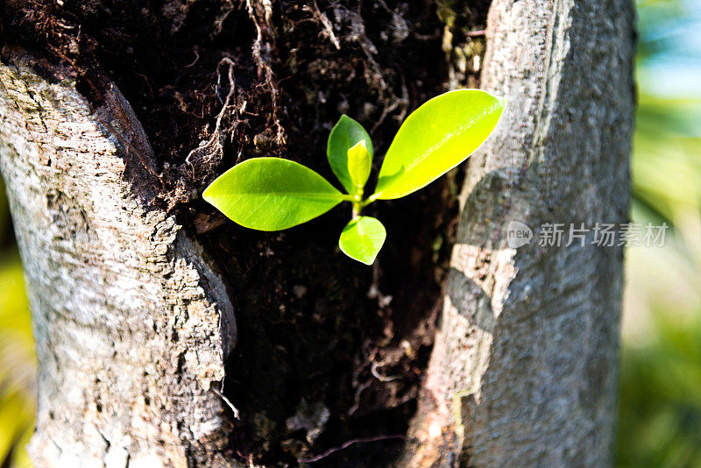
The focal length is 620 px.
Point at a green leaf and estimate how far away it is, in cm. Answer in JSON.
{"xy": [271, 195], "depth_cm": 17.8}
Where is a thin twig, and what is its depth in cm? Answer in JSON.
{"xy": [348, 445], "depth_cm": 20.9}
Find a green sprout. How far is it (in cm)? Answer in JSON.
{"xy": [352, 168], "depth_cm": 18.6}
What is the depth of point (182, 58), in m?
0.19
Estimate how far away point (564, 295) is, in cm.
21.3
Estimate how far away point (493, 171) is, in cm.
19.8
